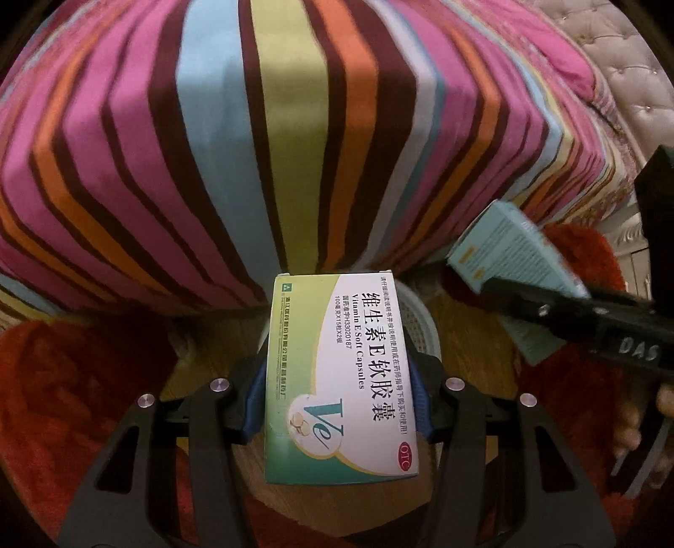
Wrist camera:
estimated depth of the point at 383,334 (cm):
9.0
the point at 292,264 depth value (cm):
25.0
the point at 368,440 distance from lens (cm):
6.8
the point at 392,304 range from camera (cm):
9.7
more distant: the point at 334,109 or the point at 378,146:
point at 378,146
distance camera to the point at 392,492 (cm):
48.4
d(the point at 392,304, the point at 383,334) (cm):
1.3
